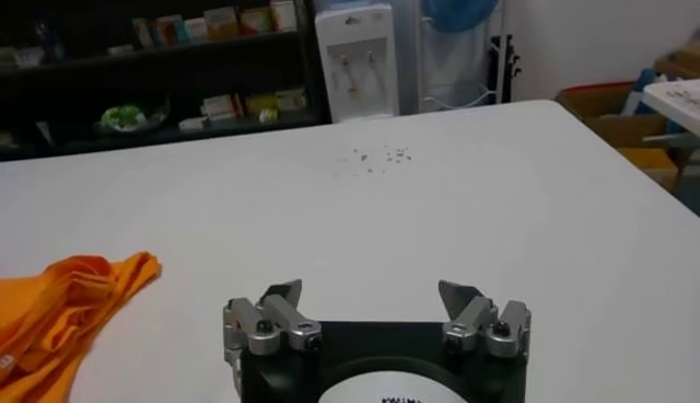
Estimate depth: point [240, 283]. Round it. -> 37 cm
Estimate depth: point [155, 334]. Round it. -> 33 cm
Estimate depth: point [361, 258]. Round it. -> 37 cm
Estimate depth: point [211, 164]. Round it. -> 62 cm
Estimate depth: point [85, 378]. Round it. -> 30 cm
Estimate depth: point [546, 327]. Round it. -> 28 cm
